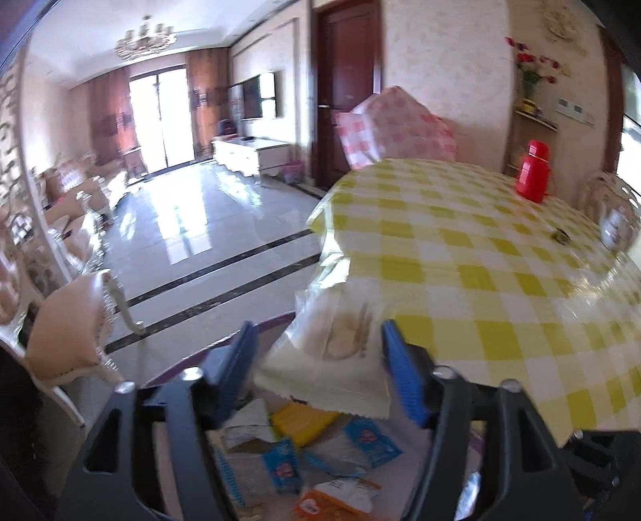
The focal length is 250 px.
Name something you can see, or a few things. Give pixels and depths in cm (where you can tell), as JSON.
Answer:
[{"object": "small dark snack", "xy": [561, 237]}, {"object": "red thermos", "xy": [533, 176]}, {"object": "purple-rimmed bin", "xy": [265, 325], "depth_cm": 27.5}, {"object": "yellow checked cloth", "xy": [481, 249], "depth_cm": 36.7}, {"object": "cream chair", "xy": [68, 321]}]

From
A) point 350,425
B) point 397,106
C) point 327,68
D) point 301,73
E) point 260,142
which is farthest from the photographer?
point 260,142

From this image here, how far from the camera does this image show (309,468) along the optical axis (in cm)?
19.5

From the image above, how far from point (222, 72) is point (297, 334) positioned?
551.4 centimetres

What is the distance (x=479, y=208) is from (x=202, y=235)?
204.3cm

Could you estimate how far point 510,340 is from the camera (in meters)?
0.21

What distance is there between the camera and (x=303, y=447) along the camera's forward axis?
21.8 cm

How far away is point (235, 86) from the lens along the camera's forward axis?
3.48 m

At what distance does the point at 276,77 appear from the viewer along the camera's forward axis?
101.34 inches

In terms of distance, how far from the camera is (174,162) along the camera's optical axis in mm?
4038

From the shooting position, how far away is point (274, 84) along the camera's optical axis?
2.65 metres

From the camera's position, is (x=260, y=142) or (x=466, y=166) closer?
(x=466, y=166)

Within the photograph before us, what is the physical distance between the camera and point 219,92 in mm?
3797

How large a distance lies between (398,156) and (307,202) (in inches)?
55.40

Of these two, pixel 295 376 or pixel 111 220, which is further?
pixel 111 220

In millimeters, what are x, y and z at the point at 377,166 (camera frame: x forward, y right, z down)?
(771, 195, -326)

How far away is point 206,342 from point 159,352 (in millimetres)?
279

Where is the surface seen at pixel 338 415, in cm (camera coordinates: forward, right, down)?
(25.2, 2.2, 18.1)
